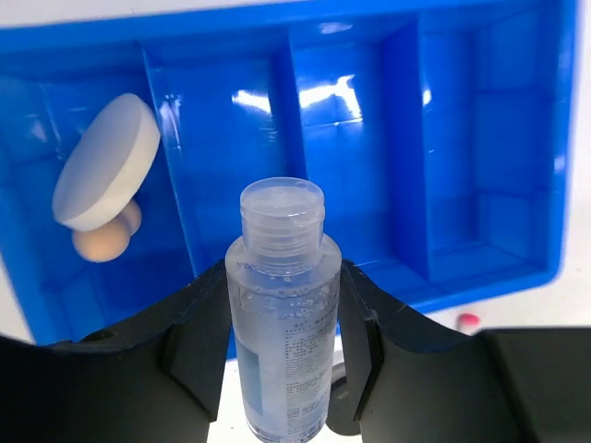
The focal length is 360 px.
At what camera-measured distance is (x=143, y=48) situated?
195 mm

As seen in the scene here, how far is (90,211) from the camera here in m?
0.195

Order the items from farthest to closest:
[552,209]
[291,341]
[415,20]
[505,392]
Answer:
[552,209], [415,20], [291,341], [505,392]

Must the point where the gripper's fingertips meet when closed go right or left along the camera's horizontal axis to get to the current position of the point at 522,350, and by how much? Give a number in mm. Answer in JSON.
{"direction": "right", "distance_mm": 27}

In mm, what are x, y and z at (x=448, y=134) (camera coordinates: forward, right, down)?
(299, 125, -77)

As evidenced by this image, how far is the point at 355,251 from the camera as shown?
0.313 meters

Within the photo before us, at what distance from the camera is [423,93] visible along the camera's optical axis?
0.232m

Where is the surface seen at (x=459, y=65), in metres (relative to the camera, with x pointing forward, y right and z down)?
(0.286, 0.129, -0.129)

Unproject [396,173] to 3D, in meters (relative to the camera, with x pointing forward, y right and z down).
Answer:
(0.287, 0.078, -0.042)

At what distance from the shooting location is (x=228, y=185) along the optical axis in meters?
0.278

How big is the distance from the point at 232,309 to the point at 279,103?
211 millimetres

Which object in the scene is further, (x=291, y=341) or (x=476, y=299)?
(x=476, y=299)

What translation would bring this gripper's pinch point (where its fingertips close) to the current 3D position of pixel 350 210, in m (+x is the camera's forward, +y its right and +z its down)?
(0.153, 0.050, -0.029)

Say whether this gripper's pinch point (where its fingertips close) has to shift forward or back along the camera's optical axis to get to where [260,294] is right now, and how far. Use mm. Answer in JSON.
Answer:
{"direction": "back", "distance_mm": 32}

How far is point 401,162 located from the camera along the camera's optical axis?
10.85 inches

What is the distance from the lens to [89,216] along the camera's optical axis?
196mm

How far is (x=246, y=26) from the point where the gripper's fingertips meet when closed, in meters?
0.127

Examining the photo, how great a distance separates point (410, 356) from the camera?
0.032 meters

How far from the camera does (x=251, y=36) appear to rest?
0.666 ft

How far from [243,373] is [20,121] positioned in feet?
0.705

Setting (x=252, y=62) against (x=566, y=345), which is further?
(x=252, y=62)

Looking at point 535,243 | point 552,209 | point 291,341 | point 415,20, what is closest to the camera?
point 291,341

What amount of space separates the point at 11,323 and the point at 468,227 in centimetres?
39.0

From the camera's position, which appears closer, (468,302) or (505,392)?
(505,392)

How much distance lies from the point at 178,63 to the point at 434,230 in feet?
0.803

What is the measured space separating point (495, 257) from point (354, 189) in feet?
0.419

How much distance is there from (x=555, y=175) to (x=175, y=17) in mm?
249
